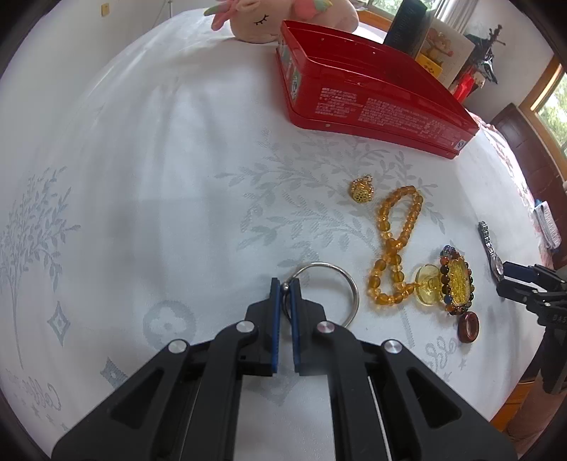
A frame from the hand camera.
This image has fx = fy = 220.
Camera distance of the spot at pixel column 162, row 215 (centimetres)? 13.2
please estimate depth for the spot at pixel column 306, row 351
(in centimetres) 7.1
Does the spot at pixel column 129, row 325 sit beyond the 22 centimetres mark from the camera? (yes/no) no
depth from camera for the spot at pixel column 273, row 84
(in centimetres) 21.8
